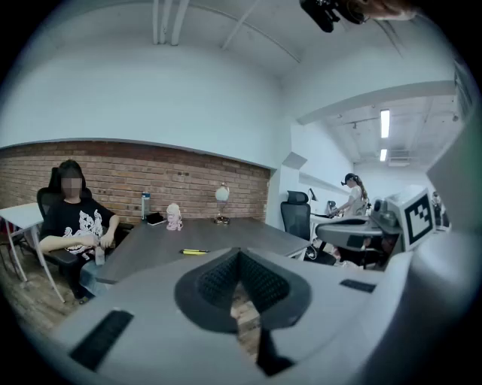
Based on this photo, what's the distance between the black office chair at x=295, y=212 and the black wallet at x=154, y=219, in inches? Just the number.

59.7

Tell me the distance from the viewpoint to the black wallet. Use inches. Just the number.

32.3

